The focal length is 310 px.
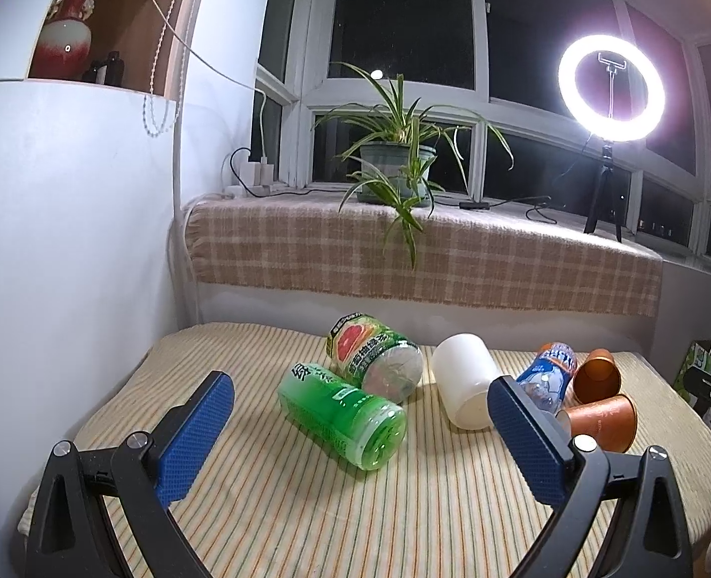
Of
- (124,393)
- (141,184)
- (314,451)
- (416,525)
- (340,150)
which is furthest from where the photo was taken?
(340,150)

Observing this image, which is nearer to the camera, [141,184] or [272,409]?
[272,409]

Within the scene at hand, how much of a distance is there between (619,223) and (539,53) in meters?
1.013

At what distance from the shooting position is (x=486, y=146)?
1.073 meters

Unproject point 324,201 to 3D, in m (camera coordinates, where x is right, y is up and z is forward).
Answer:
(-0.055, 0.156, 0.532)

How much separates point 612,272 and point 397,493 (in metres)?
0.523

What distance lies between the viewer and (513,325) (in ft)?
1.581

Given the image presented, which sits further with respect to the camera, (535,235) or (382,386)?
(535,235)

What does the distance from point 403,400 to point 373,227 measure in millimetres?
247

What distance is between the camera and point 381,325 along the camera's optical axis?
35.5 cm

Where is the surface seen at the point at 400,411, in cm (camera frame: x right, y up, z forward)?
(3.9, -10.6, 25.1)

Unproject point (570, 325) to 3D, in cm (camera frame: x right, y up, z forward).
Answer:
(40.2, -6.8, 47.2)

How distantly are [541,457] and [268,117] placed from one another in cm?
115.7

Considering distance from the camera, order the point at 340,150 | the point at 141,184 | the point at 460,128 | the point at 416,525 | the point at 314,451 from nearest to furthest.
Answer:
1. the point at 416,525
2. the point at 314,451
3. the point at 141,184
4. the point at 460,128
5. the point at 340,150

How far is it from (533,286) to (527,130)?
951 mm

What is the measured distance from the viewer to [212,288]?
51.1cm

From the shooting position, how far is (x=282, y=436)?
0.280 meters

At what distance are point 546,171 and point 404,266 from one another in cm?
108.0

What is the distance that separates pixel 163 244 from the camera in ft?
1.481

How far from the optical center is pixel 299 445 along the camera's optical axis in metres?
0.272

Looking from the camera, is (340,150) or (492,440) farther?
(340,150)

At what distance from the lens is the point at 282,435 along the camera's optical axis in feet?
0.924

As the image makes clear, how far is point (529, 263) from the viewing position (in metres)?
0.440
